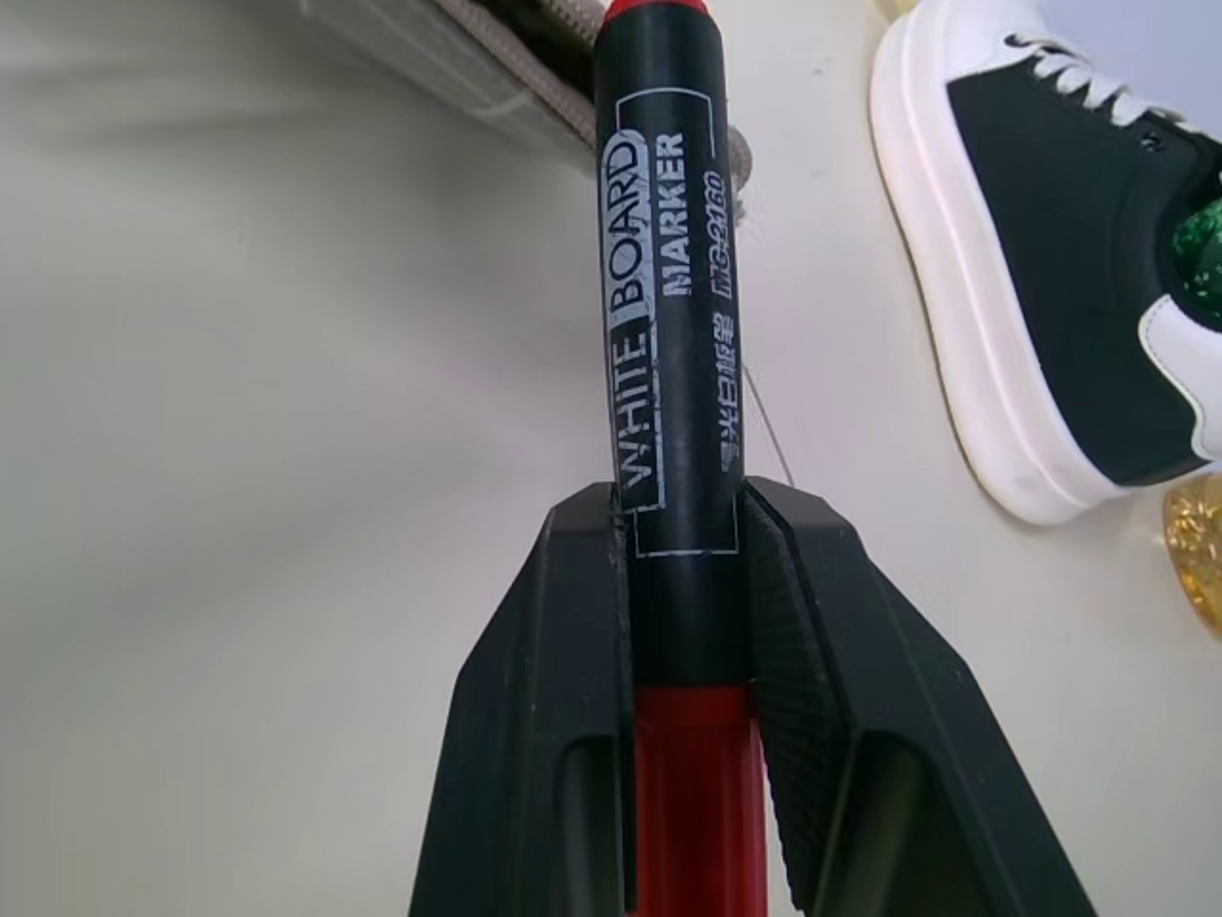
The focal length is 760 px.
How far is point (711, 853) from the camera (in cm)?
8.5
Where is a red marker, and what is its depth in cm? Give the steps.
Location: (659, 71)
Edges: (618, 462), (741, 455)
Span in pixels = √((741 − 618)² + (462 − 455)²) = 123 px
Real span ≈ 1.5 cm
Distance from the camera = focal length × real span ÷ span in pixels = 760 × 1.5 ÷ 123 = 9.3 cm
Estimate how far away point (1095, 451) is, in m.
0.303
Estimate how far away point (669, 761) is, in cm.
8.5
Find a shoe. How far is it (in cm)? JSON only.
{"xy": [1041, 186], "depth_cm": 28.6}
